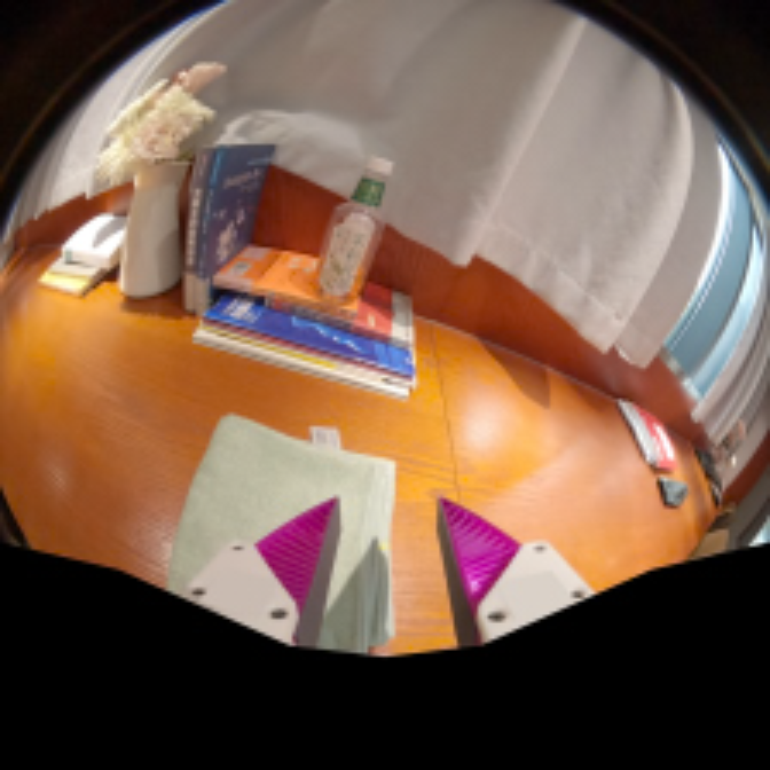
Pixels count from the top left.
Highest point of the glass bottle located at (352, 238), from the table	24.0cm
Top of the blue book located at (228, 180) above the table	23.0cm
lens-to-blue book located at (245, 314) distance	35.9cm
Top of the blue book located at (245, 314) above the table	2.7cm
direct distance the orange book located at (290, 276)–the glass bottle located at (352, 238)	13.1cm
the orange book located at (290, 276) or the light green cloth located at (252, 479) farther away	the orange book
